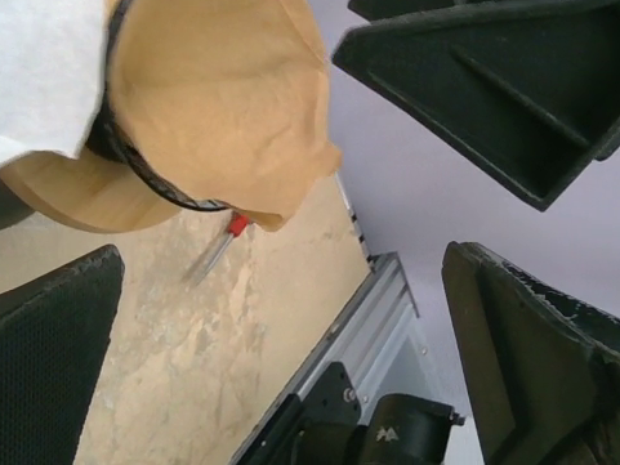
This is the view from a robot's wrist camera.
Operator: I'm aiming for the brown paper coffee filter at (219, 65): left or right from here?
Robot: Left, I think.
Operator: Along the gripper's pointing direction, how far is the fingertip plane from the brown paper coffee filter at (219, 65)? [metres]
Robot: 0.08 m from the fingertips.
